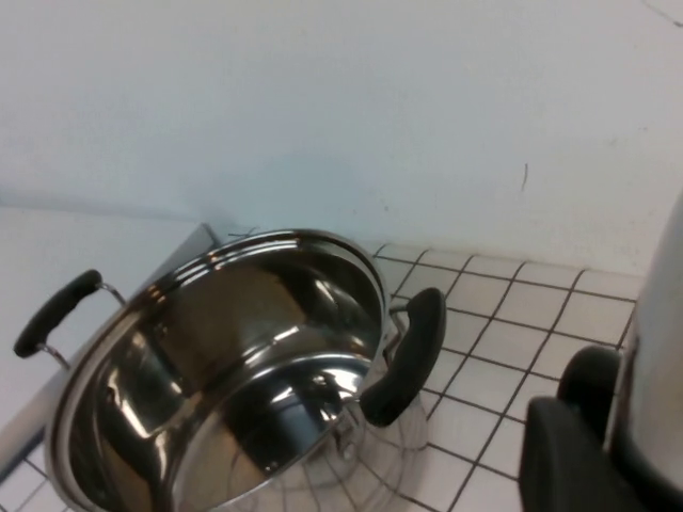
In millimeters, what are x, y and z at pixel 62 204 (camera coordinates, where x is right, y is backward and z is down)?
(-461, -1087, -110)

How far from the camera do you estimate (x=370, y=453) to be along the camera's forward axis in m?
0.368

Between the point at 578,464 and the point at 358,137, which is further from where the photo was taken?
the point at 358,137

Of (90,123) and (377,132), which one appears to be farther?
(90,123)

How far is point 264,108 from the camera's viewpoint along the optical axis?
0.605 meters

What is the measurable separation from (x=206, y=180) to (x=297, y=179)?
15.4cm

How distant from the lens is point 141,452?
464mm

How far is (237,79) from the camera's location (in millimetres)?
598

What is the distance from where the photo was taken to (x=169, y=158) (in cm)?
77.0

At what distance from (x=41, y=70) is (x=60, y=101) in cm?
4.5

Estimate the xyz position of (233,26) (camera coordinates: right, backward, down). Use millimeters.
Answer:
(-90, -550, -206)

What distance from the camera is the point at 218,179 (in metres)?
0.745

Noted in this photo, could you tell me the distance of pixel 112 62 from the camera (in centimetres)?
68.8

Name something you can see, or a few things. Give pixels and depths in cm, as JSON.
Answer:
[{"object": "open steel pot", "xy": [225, 364], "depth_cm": 52.6}]

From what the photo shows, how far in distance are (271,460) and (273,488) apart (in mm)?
164

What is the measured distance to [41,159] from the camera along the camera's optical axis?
3.272 ft

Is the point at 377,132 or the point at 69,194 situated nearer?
the point at 377,132

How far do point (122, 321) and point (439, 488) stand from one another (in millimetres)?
252
